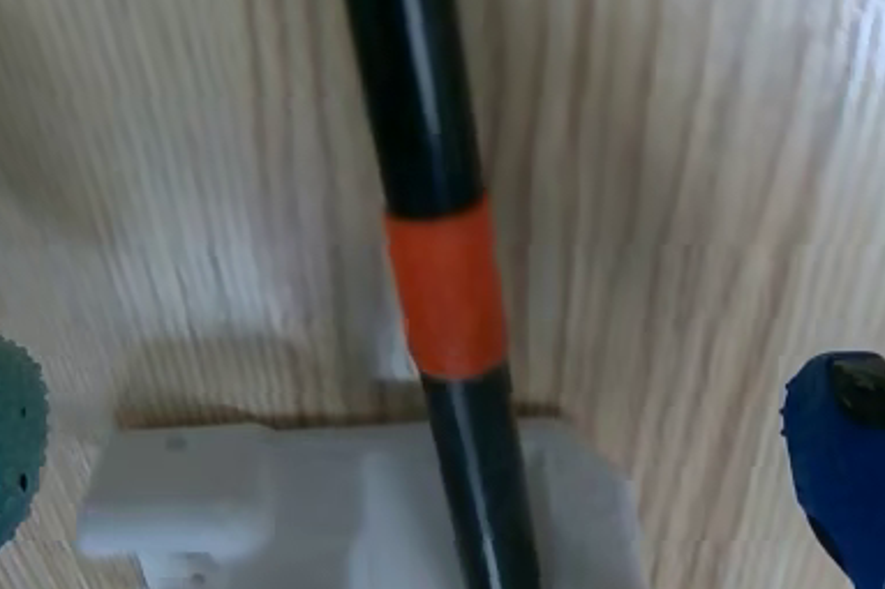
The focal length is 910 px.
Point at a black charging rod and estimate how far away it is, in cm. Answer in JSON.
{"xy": [419, 77], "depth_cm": 9.3}
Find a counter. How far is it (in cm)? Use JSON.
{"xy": [24, 102], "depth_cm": 11.4}
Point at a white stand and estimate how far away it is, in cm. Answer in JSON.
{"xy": [204, 516], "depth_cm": 13.2}
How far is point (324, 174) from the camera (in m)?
0.124
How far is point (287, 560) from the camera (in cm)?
13.6
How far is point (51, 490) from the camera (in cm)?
15.6
